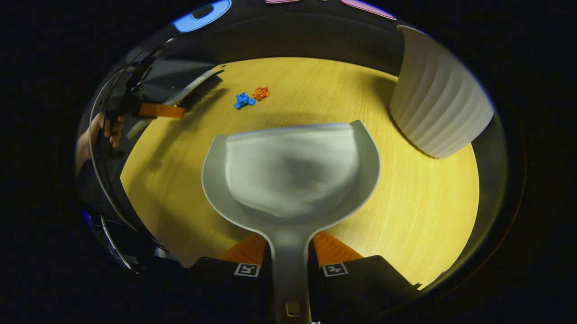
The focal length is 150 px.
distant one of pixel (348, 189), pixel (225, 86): pixel (225, 86)
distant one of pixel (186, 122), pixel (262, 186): pixel (186, 122)
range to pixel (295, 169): 177 mm
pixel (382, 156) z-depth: 191 mm
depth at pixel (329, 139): 181 mm
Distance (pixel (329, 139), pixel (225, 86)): 375 mm
